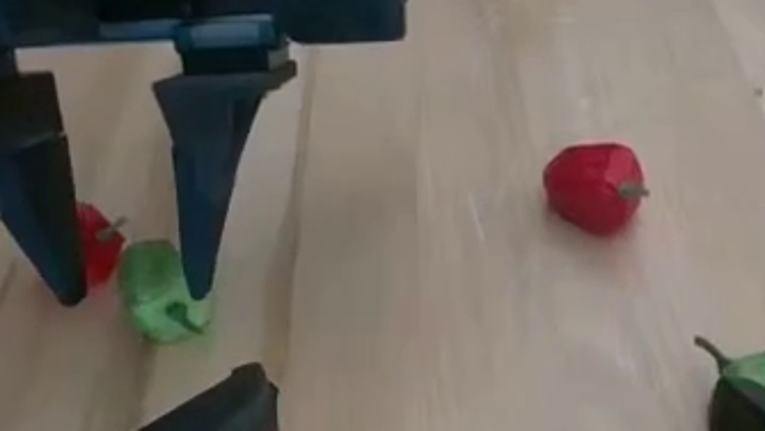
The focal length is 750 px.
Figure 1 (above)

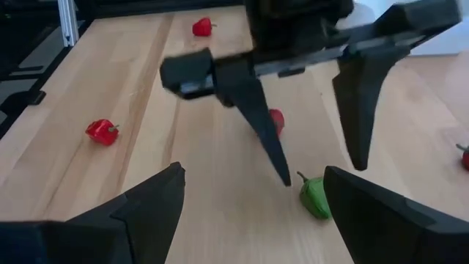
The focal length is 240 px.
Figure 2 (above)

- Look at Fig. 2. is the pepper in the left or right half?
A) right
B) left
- B) left
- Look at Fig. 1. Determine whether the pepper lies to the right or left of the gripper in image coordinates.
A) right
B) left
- A) right
